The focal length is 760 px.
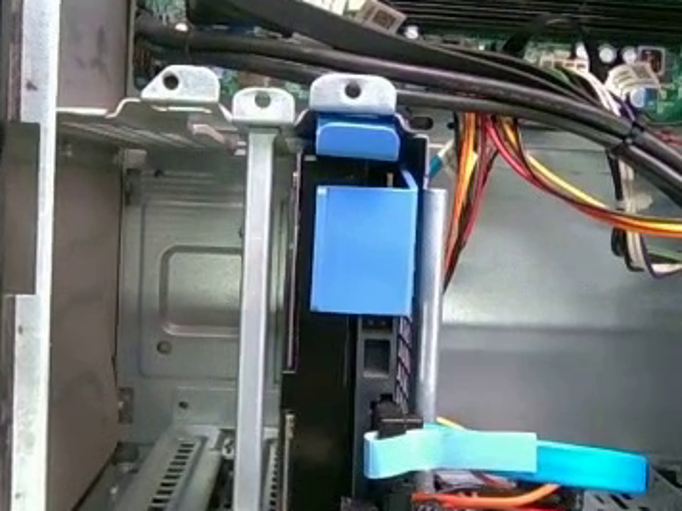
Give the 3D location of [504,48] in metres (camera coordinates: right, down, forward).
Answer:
(0.062, -0.078, 0.281)

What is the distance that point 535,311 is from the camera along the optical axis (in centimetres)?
31.8

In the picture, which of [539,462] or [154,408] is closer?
[539,462]

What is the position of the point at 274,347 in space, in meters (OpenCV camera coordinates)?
(-0.014, 0.020, 0.166)

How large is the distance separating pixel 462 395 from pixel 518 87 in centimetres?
14.2

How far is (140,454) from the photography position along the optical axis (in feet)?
1.005

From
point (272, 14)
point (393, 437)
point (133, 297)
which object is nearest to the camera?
point (393, 437)

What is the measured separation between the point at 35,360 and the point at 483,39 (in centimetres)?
20.8

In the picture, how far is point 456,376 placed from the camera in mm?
318

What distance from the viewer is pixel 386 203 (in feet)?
0.510

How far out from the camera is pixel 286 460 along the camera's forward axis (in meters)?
0.161

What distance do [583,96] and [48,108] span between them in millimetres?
167

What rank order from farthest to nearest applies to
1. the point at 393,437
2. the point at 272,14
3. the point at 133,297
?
the point at 133,297
the point at 272,14
the point at 393,437

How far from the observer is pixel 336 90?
15.0 cm

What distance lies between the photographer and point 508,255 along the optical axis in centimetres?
31.5

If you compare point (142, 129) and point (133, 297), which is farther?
point (133, 297)

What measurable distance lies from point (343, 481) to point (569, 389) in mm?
187

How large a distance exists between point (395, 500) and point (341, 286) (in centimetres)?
4.6

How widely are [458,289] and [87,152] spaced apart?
0.509 ft

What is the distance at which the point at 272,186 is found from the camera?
0.162m

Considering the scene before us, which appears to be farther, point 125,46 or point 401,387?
point 125,46

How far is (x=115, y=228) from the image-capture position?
295 millimetres

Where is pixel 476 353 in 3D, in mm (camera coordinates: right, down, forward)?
(57, 41, 318)
